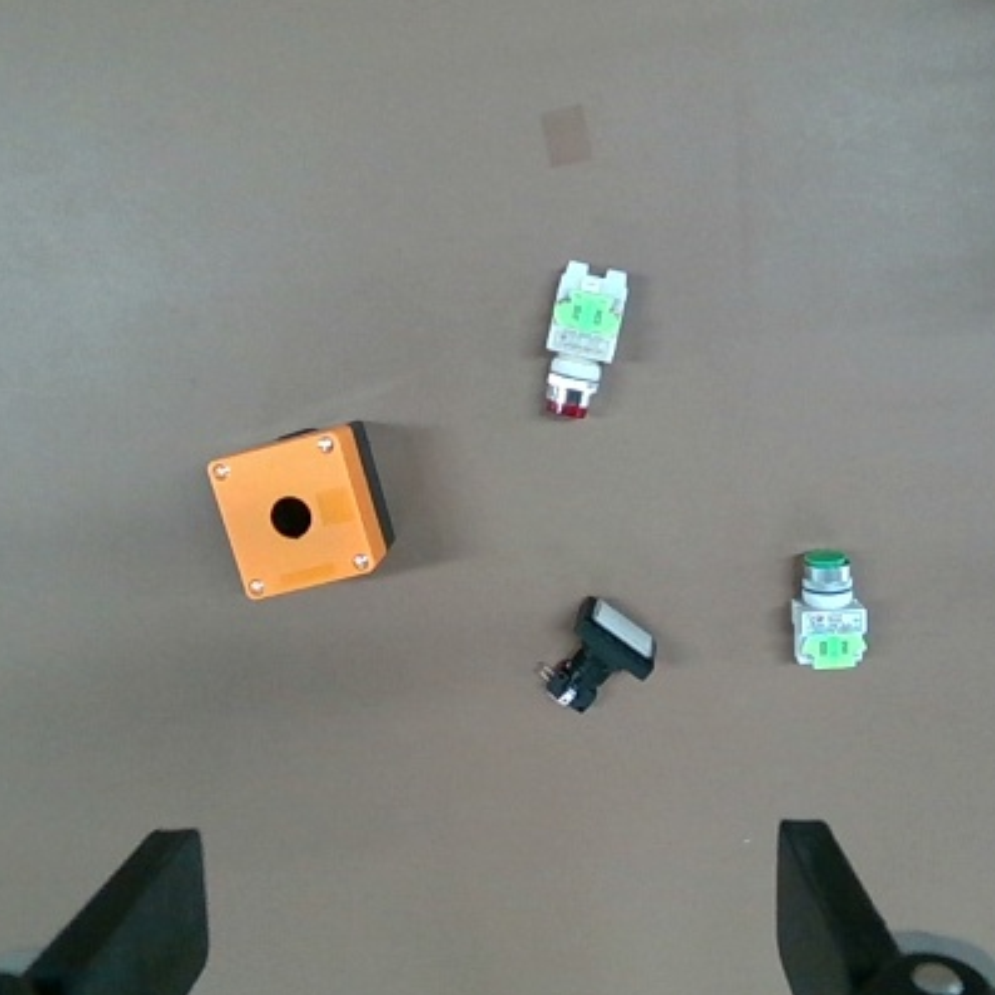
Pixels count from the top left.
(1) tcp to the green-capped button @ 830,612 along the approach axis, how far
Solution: 38.4 centimeters.
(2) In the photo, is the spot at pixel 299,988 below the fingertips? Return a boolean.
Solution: True.
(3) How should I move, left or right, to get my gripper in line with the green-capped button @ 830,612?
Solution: Right.
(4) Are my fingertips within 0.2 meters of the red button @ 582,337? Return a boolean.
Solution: False
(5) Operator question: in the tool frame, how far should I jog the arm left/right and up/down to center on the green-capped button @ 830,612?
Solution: 16.3 centimeters right, 4.7 centimeters down.
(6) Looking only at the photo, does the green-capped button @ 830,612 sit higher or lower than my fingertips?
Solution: Higher.
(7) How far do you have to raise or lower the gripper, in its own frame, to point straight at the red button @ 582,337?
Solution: 10.7 centimeters up.
